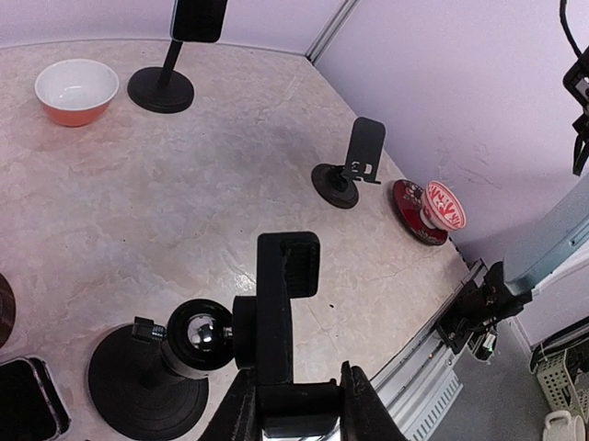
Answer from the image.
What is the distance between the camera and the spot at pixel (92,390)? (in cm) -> About 21.7 cm.
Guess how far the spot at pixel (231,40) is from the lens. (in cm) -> 69.8 cm or so.
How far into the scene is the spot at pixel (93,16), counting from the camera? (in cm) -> Somewhere near 44.5 cm.
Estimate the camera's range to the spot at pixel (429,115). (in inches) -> It's roughly 27.9 in from the lens.
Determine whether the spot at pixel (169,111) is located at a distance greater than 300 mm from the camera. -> Yes
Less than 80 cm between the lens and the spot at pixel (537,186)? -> Yes
